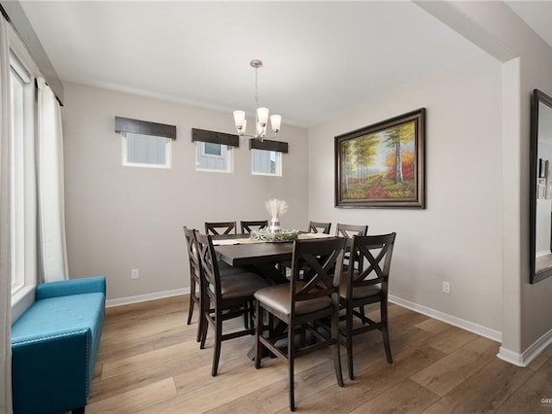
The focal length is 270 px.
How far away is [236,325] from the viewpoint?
109 inches

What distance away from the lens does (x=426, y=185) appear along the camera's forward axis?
2911mm

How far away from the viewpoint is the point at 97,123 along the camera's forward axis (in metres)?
3.25

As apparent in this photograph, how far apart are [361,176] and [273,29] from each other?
225cm

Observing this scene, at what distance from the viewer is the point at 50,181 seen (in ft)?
8.39

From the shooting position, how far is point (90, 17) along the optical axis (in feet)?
6.88

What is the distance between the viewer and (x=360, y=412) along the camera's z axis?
155 centimetres

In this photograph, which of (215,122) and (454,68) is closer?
(454,68)

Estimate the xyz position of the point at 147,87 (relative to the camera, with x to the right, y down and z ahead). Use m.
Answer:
(-1.53, -1.42, 3.25)

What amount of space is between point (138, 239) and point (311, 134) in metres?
3.21

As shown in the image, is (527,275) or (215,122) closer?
(527,275)

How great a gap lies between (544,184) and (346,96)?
2.24 meters

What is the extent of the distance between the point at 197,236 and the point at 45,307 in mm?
1256

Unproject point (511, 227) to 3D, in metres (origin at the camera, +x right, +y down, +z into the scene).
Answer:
(1.81, 0.16, 1.98)

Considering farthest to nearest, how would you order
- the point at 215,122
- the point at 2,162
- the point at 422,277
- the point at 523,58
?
the point at 215,122
the point at 422,277
the point at 523,58
the point at 2,162

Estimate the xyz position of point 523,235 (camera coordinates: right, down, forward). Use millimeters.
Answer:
(1894, 219, 1970)

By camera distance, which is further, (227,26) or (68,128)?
(68,128)

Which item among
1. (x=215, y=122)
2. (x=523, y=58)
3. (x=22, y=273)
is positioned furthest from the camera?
(x=215, y=122)

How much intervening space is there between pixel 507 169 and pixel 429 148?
98 centimetres

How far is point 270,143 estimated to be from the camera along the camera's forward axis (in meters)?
4.35

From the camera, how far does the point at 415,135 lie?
2999 mm

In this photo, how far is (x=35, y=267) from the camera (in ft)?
7.91

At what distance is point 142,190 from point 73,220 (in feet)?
2.56
